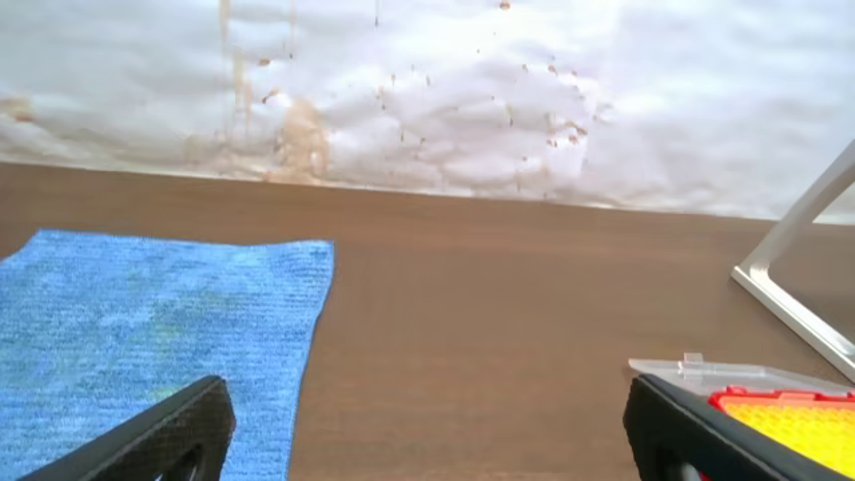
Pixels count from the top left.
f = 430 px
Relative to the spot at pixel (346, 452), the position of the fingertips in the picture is higher.
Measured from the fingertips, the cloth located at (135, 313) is 34.1 centimeters away.
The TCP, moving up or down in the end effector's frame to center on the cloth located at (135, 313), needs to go 13.3 centimeters down.
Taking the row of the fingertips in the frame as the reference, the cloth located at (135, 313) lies above it.
